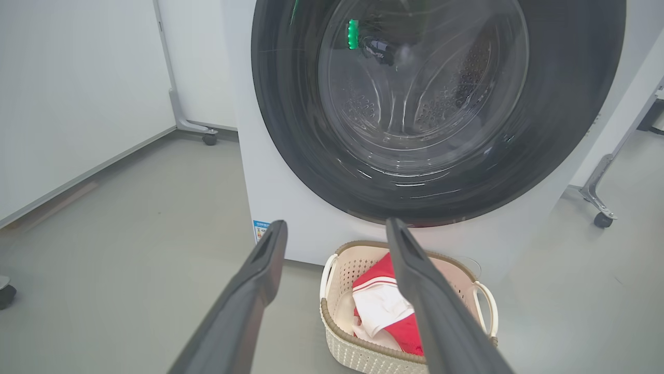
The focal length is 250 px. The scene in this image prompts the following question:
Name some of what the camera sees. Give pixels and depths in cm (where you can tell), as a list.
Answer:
- perforated steel drum (456, 82): 37.9 cm
- washing machine door (420, 88)

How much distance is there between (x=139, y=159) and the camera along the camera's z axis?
932mm

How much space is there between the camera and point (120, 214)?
0.673 meters

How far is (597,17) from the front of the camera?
0.860 ft

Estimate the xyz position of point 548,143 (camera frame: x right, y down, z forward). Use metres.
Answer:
(0.289, -0.074, 0.333)

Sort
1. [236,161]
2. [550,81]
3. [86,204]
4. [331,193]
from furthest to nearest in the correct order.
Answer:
[236,161]
[86,204]
[331,193]
[550,81]

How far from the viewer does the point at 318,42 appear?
0.368 metres

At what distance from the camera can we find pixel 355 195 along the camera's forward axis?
46.2 centimetres

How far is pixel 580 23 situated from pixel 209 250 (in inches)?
30.37

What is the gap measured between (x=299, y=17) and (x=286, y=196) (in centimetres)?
30.6

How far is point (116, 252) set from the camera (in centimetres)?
57.1

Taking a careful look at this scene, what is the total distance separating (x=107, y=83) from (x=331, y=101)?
0.859 m

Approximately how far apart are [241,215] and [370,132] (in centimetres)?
49.5

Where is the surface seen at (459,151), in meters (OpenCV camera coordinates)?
(0.201, -0.075, 0.404)

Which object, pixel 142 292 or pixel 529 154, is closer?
pixel 529 154

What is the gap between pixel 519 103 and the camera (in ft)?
1.123

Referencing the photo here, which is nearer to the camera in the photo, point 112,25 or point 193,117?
point 112,25

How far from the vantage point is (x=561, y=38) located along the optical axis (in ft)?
0.945
